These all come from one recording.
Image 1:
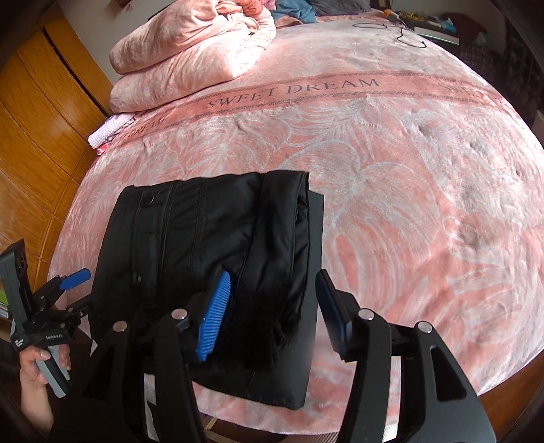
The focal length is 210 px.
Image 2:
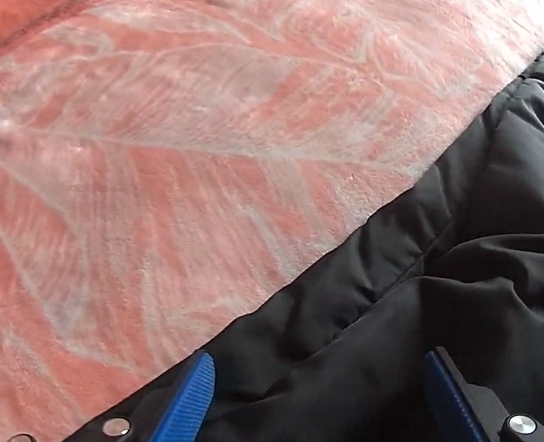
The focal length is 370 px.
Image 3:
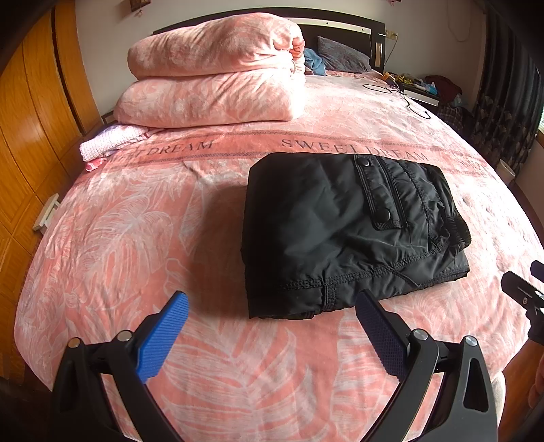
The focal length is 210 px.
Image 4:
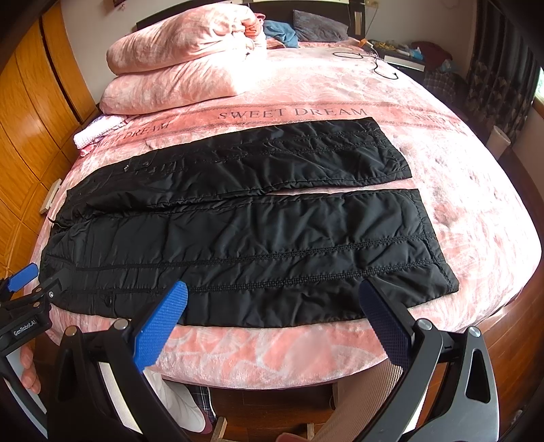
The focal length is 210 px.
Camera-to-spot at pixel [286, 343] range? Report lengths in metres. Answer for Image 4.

0.220 m.

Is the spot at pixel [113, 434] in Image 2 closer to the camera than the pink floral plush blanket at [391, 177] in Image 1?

Yes.

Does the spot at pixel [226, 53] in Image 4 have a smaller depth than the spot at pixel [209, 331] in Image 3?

No.

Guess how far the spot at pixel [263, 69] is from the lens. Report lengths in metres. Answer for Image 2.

0.195 m.

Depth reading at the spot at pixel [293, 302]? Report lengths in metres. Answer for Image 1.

0.136 m.

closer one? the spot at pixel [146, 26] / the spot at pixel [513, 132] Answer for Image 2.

The spot at pixel [513, 132].

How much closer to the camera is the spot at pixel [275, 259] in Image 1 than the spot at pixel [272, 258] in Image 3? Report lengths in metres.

0.047 m.

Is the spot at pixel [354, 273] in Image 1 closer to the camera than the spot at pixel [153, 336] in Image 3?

No.

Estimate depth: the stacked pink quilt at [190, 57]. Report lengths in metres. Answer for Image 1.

0.451 m.

